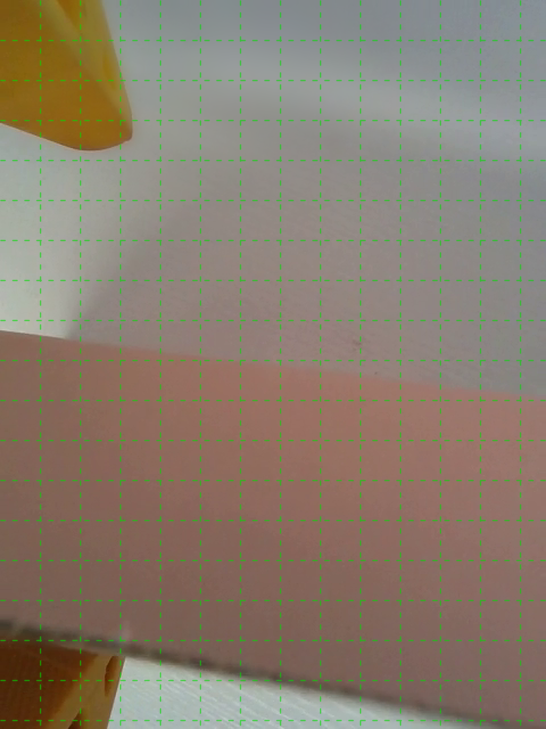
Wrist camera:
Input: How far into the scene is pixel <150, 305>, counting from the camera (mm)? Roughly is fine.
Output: Around 169 mm.
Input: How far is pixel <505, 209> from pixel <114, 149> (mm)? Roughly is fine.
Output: I get 143 mm.
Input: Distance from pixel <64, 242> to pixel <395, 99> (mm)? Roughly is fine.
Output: Approximately 132 mm.
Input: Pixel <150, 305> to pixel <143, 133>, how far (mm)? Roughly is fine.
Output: About 64 mm.
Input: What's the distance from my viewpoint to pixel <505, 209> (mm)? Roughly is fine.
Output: That's 150 mm.
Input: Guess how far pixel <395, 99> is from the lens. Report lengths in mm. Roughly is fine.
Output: It's 153 mm away.
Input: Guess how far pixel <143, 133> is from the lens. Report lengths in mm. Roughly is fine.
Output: About 166 mm from the camera.
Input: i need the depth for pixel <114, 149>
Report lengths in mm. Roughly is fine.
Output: The depth is 168 mm.
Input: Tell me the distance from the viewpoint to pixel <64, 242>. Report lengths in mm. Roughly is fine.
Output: Somewhere near 172 mm.
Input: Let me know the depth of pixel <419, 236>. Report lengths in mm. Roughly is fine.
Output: Roughly 154 mm.
